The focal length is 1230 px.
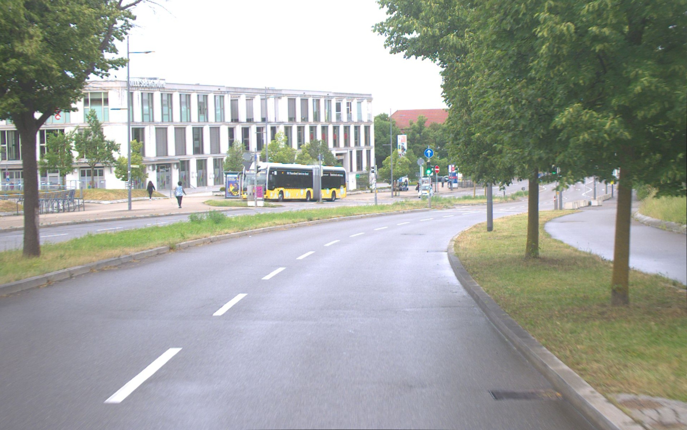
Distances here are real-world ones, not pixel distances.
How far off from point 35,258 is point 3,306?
7.08 m

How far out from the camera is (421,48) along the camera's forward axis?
21.8 metres

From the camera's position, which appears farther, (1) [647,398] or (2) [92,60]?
(2) [92,60]

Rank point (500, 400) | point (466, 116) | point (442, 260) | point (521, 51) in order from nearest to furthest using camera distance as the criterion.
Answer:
point (500, 400), point (521, 51), point (466, 116), point (442, 260)

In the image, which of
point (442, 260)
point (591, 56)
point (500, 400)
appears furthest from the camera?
point (442, 260)

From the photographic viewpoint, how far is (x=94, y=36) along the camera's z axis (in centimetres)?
2471

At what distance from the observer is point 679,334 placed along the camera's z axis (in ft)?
38.6

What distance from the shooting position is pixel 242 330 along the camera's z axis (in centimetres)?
1341

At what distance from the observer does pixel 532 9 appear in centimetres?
1162

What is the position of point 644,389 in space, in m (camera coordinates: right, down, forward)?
(2.22, 1.30, 8.98)

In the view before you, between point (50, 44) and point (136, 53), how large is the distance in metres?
3.21

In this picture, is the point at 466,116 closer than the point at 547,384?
No

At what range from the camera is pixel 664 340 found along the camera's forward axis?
1142 centimetres

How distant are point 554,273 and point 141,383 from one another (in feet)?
38.4

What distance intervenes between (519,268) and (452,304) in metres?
4.99

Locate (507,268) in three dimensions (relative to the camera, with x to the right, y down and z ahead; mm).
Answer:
(2950, 1017, 21707)

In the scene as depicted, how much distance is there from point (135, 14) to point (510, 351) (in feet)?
40.8

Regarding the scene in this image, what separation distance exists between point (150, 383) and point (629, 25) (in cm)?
678

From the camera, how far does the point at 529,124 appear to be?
12.5 m

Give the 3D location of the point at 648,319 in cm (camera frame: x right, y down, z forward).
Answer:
(323, 113, 1285)

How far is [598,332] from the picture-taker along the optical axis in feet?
40.2

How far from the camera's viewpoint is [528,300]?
15768 mm

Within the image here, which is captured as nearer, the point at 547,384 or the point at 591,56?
the point at 547,384
